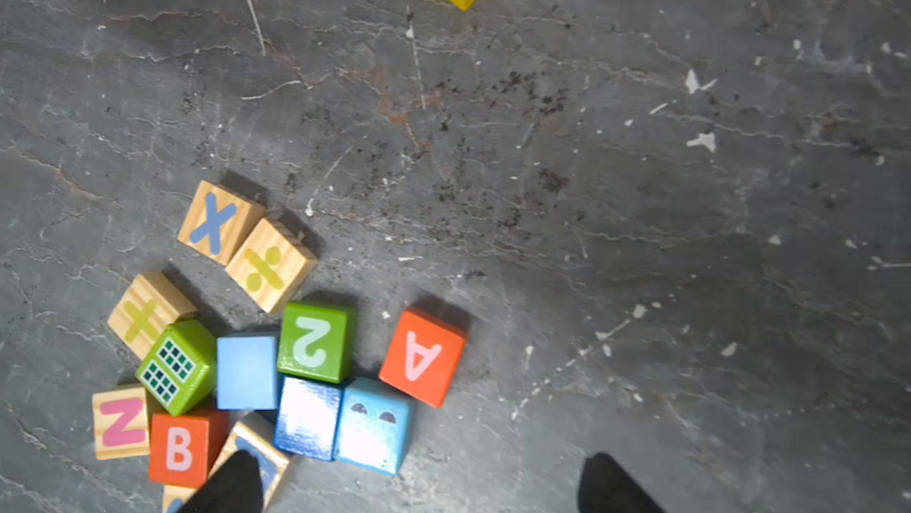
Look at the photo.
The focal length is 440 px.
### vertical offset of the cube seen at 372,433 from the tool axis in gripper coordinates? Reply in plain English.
The gripper's vertical error to the cube seen at 372,433, expressed in its own frame, is 70 mm down.

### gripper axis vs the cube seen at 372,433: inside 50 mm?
nope

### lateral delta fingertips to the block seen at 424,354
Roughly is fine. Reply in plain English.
The TCP must translate sideways to align with the block seen at 424,354, by 2 mm to the left.

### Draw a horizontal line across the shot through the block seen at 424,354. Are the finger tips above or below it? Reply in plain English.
The finger tips appear below the block seen at 424,354 in the shot.

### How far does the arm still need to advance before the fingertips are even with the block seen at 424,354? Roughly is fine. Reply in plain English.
The gripper's remaining advance to be level with the block seen at 424,354 is 81 mm.

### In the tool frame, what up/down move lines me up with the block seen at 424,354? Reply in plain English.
For the arm to point straight at the block seen at 424,354, its up/down shift in the tool frame is 44 mm down.

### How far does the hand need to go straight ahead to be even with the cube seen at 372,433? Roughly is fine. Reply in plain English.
The approach depth from the fingertips to the cube seen at 372,433 is about 65 mm.

